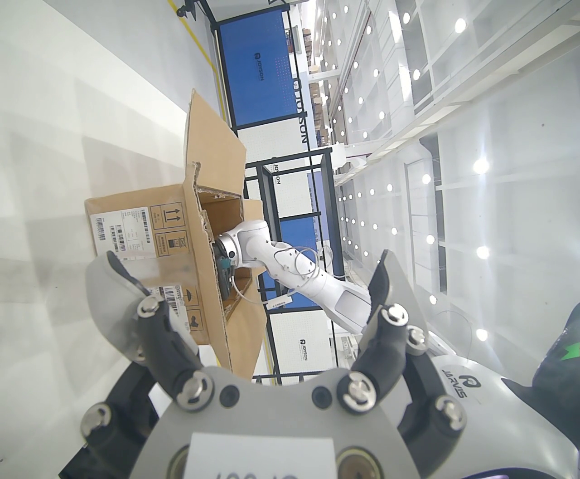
Which sits further from the lens, the surface at (55, 293) or the surface at (340, 110)?
A) the surface at (55, 293) B) the surface at (340, 110)
B
What is the distance between the camera and the surface at (99, 180)?
A) 330 millimeters B) 965 millimeters C) 564 millimeters
A
Looking at this photo, is the surface at (150, 147) or the surface at (369, 231) farther from where the picture was taken?
A) the surface at (150, 147) B) the surface at (369, 231)
B
whats closer to the camera the surface at (449, 388) or the surface at (346, 77)
A) the surface at (346, 77) B) the surface at (449, 388)
B
What is the direct line distance between the surface at (369, 231) and the surface at (55, 293)?
A) 13403 millimeters B) 6580 millimeters C) 27301 millimeters
B
Estimate the distance that separates the surface at (340, 110) and the surface at (150, 147).
A) 3381 millimeters B) 6111 millimeters
B
Using depth, how far is the surface at (99, 180) from the surface at (346, 77)?
A) 10441 millimeters B) 17623 millimeters C) 6186 millimeters D) 29743 millimeters
C
